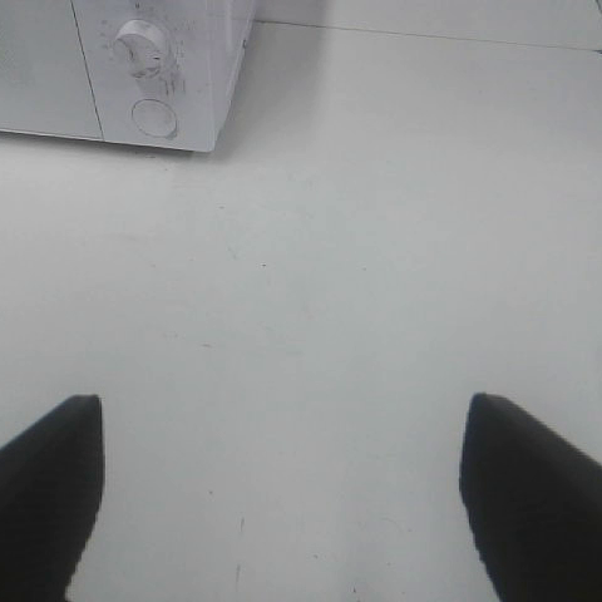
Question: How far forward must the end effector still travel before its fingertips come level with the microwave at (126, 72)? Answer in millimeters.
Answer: 392 mm

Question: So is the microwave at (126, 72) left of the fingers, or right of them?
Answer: Left

